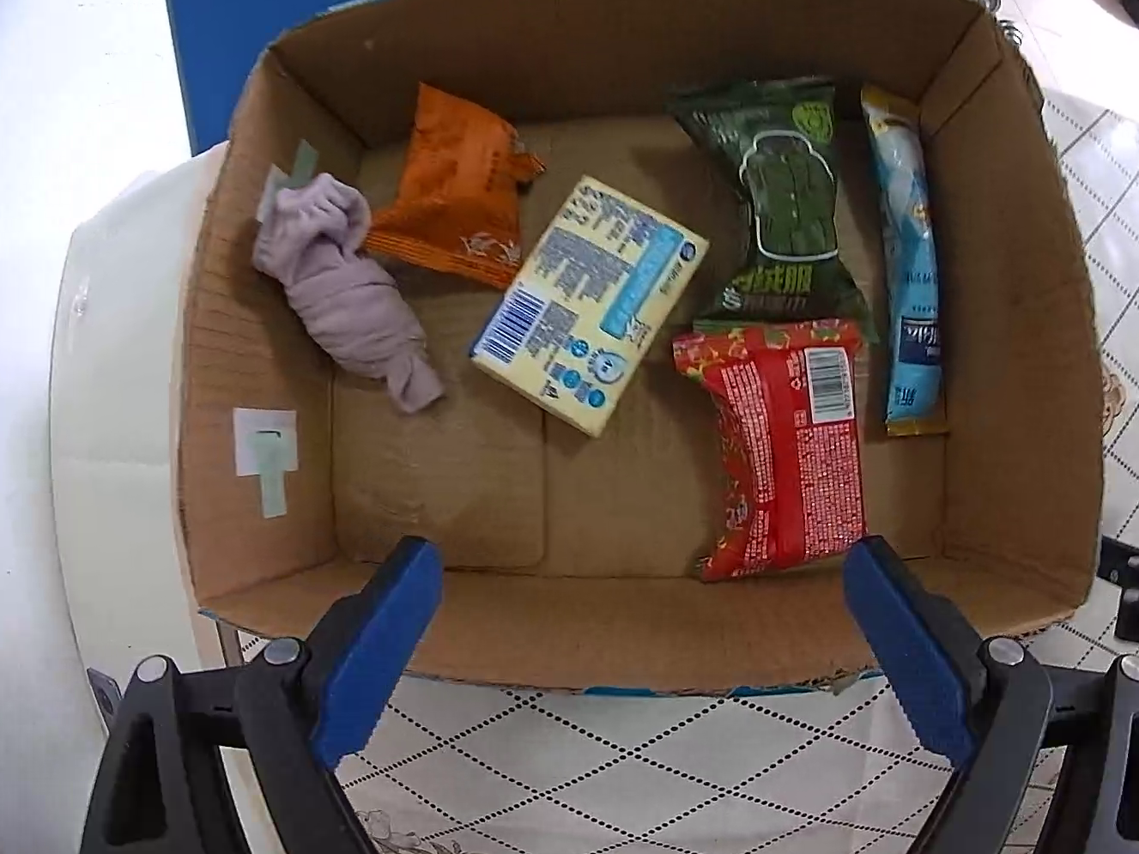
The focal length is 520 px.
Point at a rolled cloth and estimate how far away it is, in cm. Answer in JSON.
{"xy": [345, 287], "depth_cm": 19.8}
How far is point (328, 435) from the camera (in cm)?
24.3
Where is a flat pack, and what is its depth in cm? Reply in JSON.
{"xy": [590, 305], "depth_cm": 20.5}
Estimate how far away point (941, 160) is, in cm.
22.1
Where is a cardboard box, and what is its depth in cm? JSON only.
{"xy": [1023, 287], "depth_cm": 17.2}
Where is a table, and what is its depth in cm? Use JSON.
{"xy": [637, 760], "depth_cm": 23.3}
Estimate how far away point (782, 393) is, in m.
0.206
